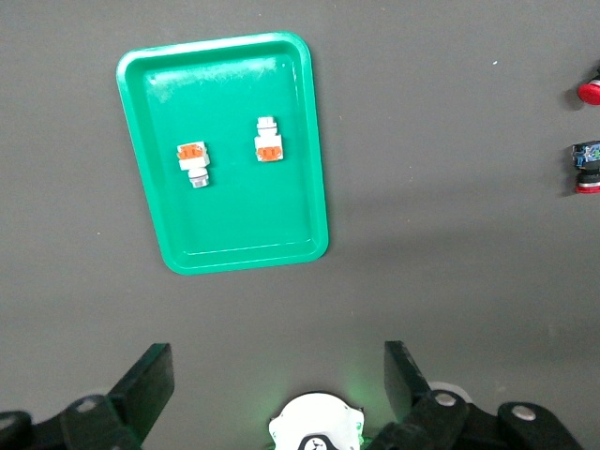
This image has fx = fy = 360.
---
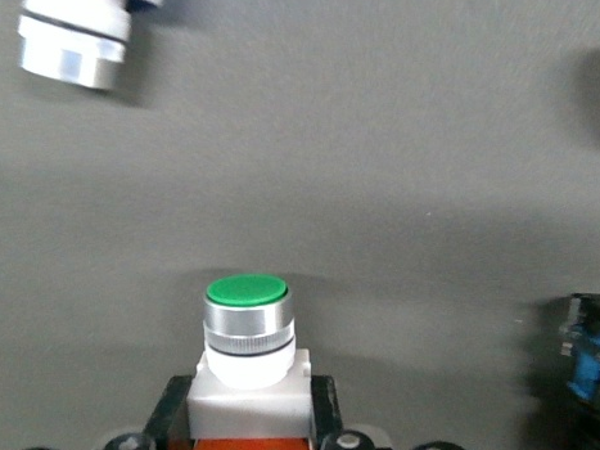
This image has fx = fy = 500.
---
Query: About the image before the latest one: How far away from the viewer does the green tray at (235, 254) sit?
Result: About 58.9 cm.
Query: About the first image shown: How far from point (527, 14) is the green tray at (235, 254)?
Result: About 54.2 cm.
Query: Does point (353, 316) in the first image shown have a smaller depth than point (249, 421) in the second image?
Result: No.
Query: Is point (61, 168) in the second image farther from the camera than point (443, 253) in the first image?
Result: No.
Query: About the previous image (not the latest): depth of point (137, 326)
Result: About 64.3 cm.
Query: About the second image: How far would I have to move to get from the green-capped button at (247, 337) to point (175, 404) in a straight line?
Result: About 2.8 cm.
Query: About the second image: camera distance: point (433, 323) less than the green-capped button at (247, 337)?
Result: No.
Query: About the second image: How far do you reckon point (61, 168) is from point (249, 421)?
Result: About 10.6 cm.
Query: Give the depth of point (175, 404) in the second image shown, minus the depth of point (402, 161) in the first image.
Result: -41.7 cm.
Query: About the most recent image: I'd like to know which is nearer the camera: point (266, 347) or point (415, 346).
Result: Point (266, 347).
